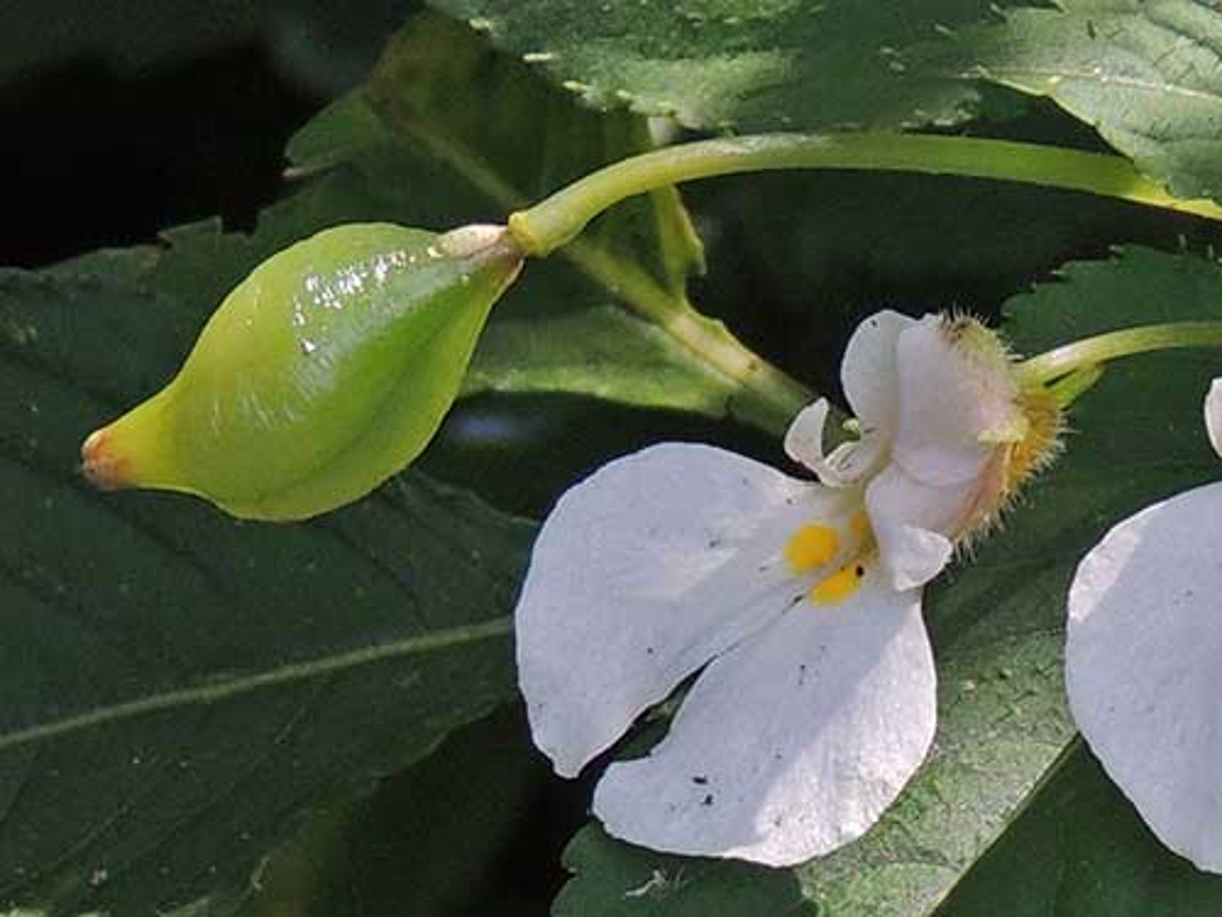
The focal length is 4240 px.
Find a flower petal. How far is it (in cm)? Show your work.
Pixel: (788, 737)
Edges: (634, 842), (927, 641)
Size in pixels = √((927 − 634)² + (842 − 641)²) = 355 px
Real size ≈ 1.4 cm
Depth = focal length × real size / size in pixels = 4240 × 1.4 / 355 = 16.7 cm
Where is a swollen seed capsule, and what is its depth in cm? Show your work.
Pixel: (314, 375)
Edges: (103, 487), (514, 248)
Size in pixels = √((514 − 103)² + (487 − 248)²) = 475 px
Real size ≈ 1.8 cm
Depth = focal length × real size / size in pixels = 4240 × 1.8 / 475 = 16.1 cm
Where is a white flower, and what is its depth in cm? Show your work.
Pixel: (771, 602)
Edges: (595, 813), (1000, 348)
Size in pixels = √((1000 − 595)² + (813 − 348)²) = 617 px
Real size ≈ 2.5 cm
Depth = focal length × real size / size in pixels = 4240 × 2.5 / 617 = 17.2 cm
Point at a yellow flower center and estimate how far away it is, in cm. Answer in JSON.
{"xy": [827, 553], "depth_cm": 17.5}
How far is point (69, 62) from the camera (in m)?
0.241
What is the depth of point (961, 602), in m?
0.184
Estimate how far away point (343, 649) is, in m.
0.197
